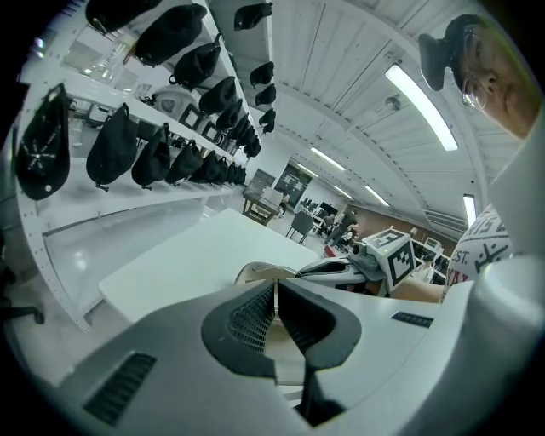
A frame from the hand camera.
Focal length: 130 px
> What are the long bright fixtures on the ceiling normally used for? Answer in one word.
Lighting
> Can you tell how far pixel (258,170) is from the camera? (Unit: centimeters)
421 centimeters
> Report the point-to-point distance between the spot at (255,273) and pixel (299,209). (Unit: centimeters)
418 centimeters
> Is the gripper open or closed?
Closed, or nearly so
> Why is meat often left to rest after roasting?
Resting lets the juices settle back through the meat, so less runs out when it is cut.
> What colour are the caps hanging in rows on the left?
The hanging caps are black.
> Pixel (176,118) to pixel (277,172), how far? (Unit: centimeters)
383 centimeters
